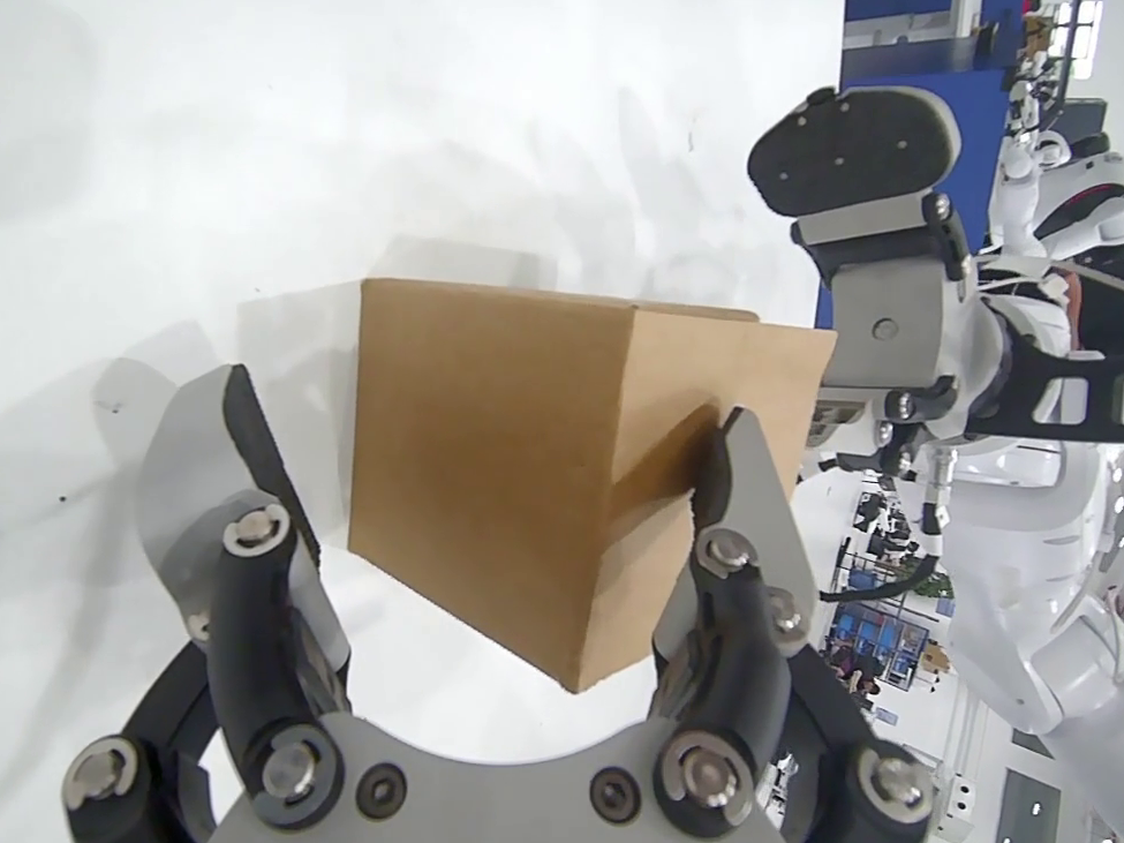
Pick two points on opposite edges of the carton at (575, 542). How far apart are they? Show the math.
Physical size ≈ 8.3 cm
Edge pixels: (562, 684), (599, 297)
Size in pixels = √((599 - 562)² + (684 - 297)²) = 389 px
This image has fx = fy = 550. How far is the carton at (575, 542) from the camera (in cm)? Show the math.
Distance = focal length · physical size / size in pixels = 550 · 8.3 / 389 = 11.7 cm
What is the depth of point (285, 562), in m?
0.079
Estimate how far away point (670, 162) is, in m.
0.262
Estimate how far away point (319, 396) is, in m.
0.147
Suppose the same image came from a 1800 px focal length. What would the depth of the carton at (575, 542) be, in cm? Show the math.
Distance = focal length · physical size / size in pixels = 1800 · 8.3 / 389 = 38.4 cm
